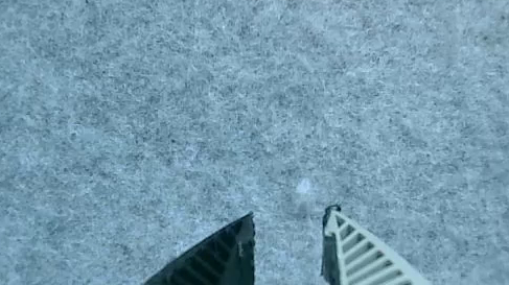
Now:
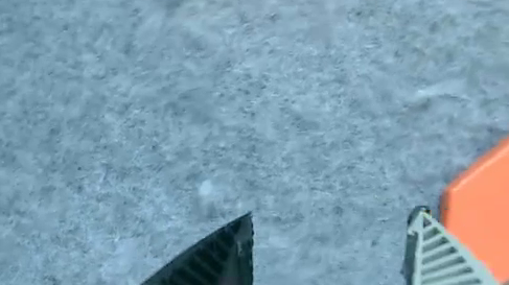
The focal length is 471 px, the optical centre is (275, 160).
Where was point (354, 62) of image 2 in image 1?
[474, 87]
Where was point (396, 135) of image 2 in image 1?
[506, 169]
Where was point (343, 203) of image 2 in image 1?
[438, 228]
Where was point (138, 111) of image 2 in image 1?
[243, 95]
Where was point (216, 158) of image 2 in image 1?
[316, 158]
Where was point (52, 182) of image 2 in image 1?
[142, 150]
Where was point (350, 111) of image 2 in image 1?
[461, 136]
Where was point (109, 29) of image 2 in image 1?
[227, 9]
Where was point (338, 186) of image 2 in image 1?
[435, 210]
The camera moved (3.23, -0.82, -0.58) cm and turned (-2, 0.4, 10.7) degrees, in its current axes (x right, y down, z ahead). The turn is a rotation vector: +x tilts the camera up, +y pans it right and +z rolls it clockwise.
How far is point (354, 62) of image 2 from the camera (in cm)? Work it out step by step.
Same point in image 1: (474, 87)
Lens distortion: small
Without the rotation = (474, 87) rotated by (2, -0.4, -10.7) degrees = (453, 35)
Shift in x = 453 - 354 = 99 px
Pixels from centre = 453 - 275 = 178 px
Depth = (focal length * move right - pixels from centre * move ahead) / shift = (471 * 3.23 - 178 * (-0.58)) / 99 = (1521.33 - (-103.24)) / 99 = 1624.57 / 99 = 16.4 cm
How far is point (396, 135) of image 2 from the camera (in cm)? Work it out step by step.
Same point in image 1: (506, 169)
Lens distortion: small
Without the rotation = (506, 169) rotated by (2, -0.4, -10.7) degrees = (498, 110)
Shift in x = 498 - 396 = 102 px
Pixels from centre = 498 - 275 = 223 px
Depth = (focal length * move right - pixels from centre * move ahead) / shift = (471 * 3.23 - 223 * (-0.58)) / 102 = (1521.33 - (-129.34)) / 102 = 1650.67 / 102 = 16.2 cm
